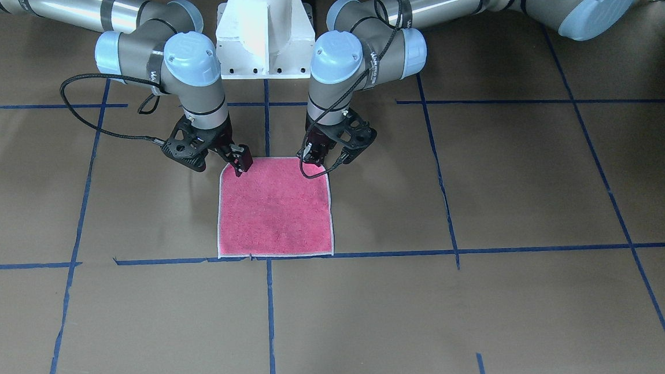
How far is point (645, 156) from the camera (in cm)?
97.6
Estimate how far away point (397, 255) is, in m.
0.848
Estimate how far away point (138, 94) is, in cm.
98.4
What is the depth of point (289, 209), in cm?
87.9
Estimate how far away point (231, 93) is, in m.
1.015
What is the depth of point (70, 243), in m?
0.828
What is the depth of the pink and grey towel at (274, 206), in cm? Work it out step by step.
Real size ≈ 24.9 cm
Edges: (218, 209), (331, 204)
Size in pixels = √((331 − 218)² + (209 − 204)²) = 113 px
Focal length ≈ 400 px
Distance from the camera = focal length × real size ÷ size in pixels = 400 × 24.9 ÷ 113 = 88.1 cm
